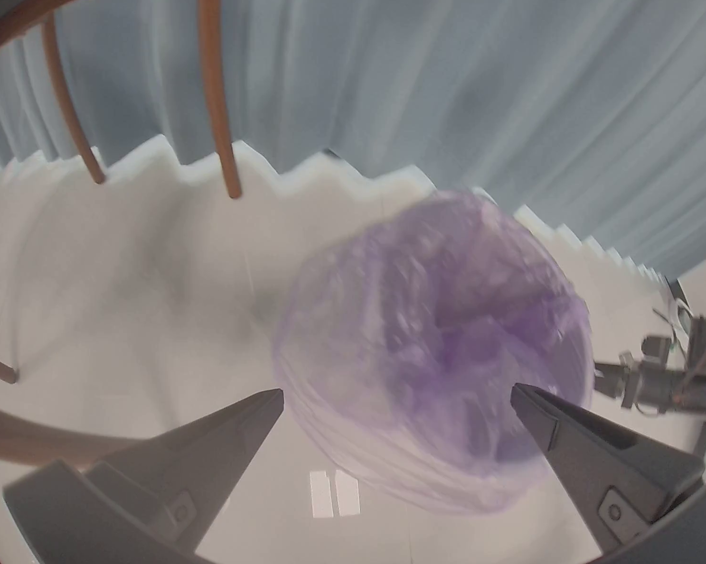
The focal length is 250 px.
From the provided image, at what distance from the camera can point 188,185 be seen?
17.27 inches

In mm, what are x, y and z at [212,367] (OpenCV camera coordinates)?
(-200, 120, 320)

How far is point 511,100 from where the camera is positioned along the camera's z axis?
0.940ft

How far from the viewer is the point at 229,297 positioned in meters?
0.368

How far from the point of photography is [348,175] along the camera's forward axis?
21.08 inches

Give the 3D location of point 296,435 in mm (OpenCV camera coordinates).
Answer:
(-80, 205, 303)

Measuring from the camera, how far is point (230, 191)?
0.427m

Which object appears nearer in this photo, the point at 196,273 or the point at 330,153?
the point at 196,273

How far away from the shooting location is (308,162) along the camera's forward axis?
1.714 feet

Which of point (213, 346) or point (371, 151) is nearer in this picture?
point (213, 346)

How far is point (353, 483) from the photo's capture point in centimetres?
28.2

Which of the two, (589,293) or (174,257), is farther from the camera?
(589,293)

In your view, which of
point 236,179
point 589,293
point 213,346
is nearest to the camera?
point 213,346

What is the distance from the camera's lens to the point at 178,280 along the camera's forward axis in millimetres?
359

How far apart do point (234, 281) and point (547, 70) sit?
1.937 feet

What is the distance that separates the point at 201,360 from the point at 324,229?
11.88 inches

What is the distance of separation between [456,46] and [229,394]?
2.108 feet

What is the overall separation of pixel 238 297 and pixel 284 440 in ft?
0.708

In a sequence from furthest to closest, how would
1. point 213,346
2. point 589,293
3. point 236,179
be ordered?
point 589,293 > point 236,179 > point 213,346

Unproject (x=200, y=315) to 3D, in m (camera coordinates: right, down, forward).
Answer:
(-0.230, 0.052, 0.346)

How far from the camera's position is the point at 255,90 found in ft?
1.031

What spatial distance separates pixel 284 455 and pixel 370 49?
1.906ft

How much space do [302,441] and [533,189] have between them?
0.679m
